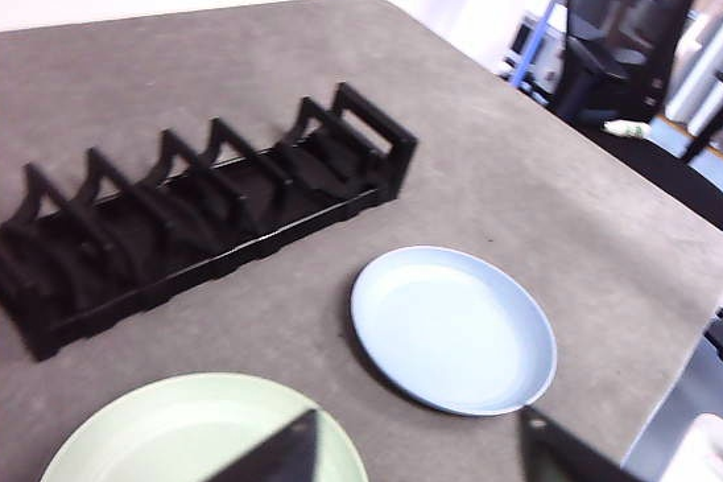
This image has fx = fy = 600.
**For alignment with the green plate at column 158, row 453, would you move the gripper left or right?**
left

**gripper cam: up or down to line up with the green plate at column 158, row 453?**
down

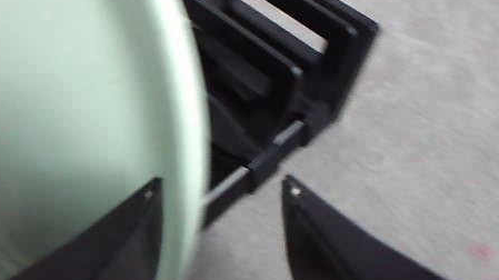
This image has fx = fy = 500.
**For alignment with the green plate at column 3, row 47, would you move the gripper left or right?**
left

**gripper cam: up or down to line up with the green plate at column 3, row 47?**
up

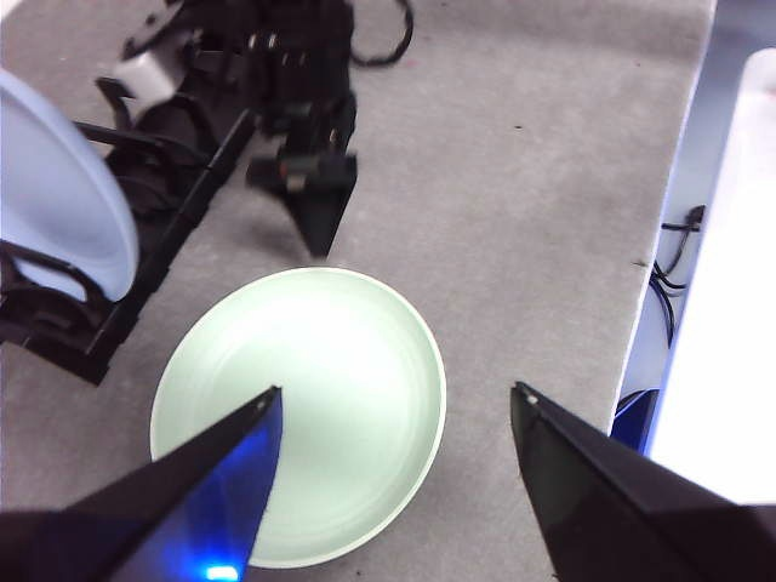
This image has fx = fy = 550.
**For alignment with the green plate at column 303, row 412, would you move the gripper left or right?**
left

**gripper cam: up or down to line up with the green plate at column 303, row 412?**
down

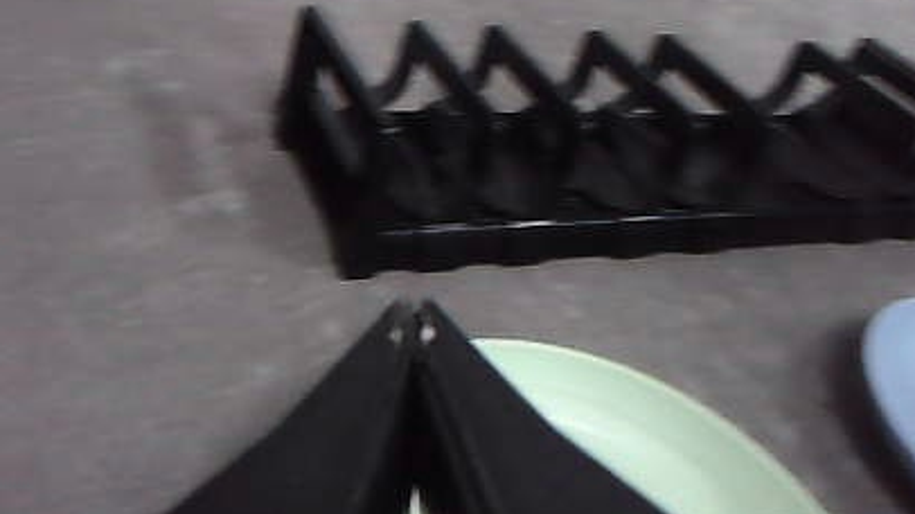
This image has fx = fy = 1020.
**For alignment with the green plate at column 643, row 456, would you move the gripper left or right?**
right

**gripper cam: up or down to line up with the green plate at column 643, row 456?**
down

